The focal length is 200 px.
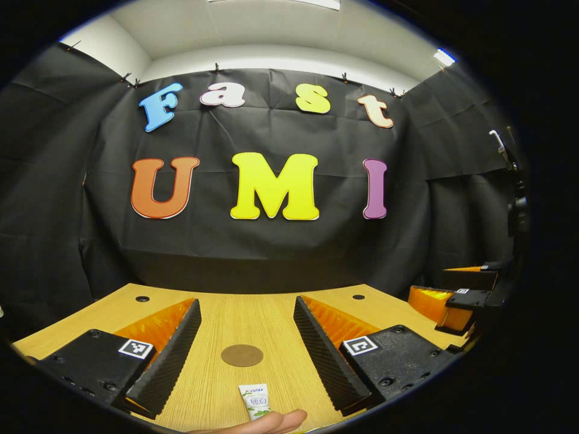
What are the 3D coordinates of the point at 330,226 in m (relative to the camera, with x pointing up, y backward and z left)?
(-0.040, -0.749, -0.162)

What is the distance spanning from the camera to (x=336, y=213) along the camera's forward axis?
0.760 m

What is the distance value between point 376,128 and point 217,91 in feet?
2.643

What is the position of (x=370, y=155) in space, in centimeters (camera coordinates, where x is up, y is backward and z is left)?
(31.5, -80.1, -38.5)

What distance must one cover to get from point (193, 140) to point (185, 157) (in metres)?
0.093

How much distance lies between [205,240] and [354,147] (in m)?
0.772

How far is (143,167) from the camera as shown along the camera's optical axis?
0.585 metres

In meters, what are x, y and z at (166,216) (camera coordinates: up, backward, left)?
(0.007, -0.601, 0.444)

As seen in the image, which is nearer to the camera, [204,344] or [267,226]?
[204,344]

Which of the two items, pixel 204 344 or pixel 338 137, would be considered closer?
pixel 204 344

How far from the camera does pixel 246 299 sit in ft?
2.014

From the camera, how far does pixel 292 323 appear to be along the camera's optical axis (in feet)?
1.531

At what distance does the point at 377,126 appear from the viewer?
32.48 inches

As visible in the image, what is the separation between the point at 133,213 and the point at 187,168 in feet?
0.980

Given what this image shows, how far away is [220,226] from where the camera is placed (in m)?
0.652

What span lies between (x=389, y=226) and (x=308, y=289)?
0.479 m

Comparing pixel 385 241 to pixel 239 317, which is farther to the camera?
pixel 385 241

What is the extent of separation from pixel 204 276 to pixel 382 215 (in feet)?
2.590

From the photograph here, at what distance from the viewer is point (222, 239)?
25.55 inches

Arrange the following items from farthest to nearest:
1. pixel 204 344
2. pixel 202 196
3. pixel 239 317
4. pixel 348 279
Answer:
pixel 348 279, pixel 202 196, pixel 239 317, pixel 204 344

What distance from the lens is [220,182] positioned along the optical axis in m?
0.669

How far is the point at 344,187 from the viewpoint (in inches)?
30.60

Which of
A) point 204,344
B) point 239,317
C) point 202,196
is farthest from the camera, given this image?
point 202,196
